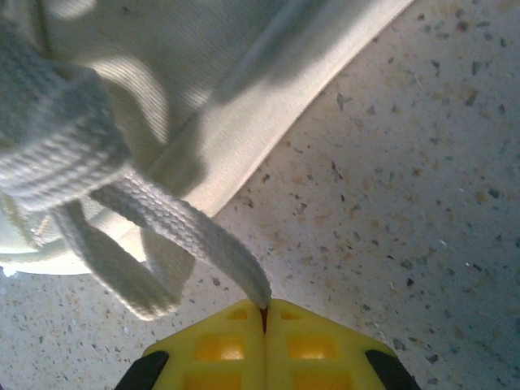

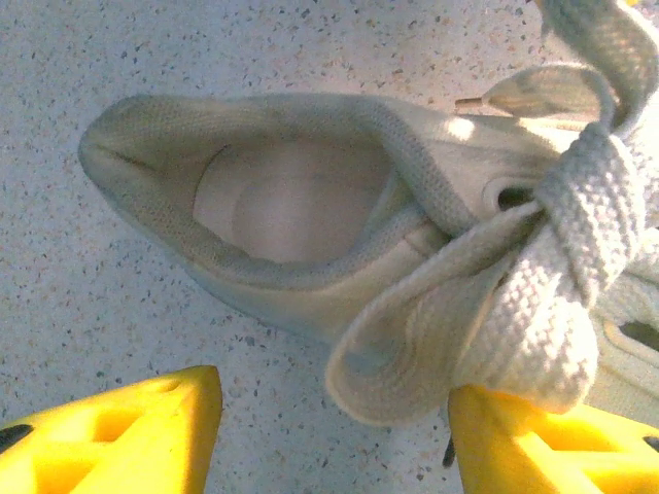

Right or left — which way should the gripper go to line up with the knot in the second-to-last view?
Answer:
Left
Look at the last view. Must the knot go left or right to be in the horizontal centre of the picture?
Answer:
Left
